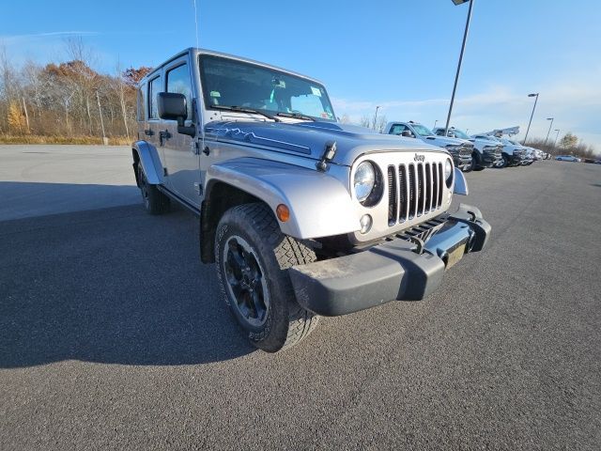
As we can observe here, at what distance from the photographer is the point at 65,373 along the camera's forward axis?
1.77m

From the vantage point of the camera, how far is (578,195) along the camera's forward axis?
9547mm

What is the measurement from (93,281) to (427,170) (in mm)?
3079

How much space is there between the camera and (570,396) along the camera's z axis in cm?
174

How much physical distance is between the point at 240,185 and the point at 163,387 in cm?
124

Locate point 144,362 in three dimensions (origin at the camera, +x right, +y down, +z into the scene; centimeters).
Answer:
(-98, 85, 187)

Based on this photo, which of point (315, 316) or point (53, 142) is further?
point (53, 142)

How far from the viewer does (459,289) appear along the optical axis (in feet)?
9.67

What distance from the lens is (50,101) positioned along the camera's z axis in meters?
36.2

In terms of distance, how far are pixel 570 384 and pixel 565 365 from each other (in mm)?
208

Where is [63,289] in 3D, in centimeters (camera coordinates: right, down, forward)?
(-210, 57, 265)

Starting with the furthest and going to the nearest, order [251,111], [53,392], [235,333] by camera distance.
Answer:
[251,111] > [235,333] > [53,392]

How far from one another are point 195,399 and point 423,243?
1546 millimetres

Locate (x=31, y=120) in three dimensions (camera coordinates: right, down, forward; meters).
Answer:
(-29.42, -11.45, 32.72)

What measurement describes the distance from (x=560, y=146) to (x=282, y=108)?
9622cm

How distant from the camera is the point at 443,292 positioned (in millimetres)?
2879

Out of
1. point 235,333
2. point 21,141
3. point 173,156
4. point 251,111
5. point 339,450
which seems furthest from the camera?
point 21,141

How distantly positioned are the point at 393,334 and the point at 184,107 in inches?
99.0

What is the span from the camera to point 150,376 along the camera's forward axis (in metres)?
1.77

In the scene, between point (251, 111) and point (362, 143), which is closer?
point (362, 143)

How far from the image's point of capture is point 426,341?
2176 millimetres

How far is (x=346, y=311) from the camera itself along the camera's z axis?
4.67 ft

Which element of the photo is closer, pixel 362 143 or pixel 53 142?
pixel 362 143
